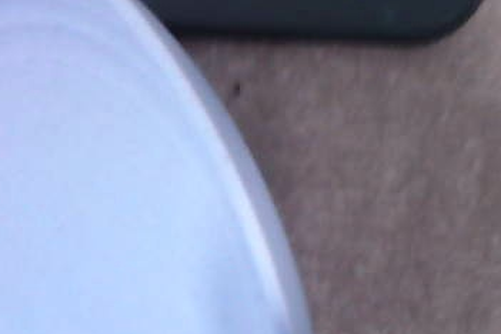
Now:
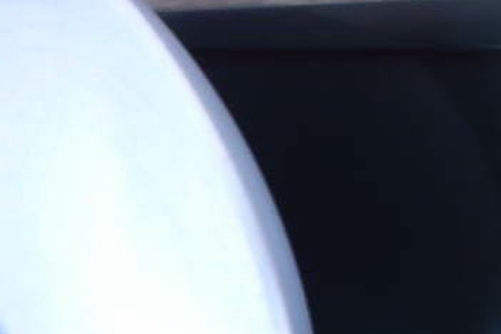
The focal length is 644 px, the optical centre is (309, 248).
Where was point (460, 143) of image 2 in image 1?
out of view
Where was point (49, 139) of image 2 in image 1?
out of view
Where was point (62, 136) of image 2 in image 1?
out of view
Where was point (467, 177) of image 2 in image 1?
out of view
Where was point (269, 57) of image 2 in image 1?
out of view
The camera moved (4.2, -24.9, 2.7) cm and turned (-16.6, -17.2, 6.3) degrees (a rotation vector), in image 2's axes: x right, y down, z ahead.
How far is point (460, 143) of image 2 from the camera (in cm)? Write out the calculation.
In image 1: out of view, so can't triangulate
Depth by eye ≈ 13.1 cm
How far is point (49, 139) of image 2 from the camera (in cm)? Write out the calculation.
In image 1: out of view, so can't triangulate
Depth by eye ≈ 15.5 cm
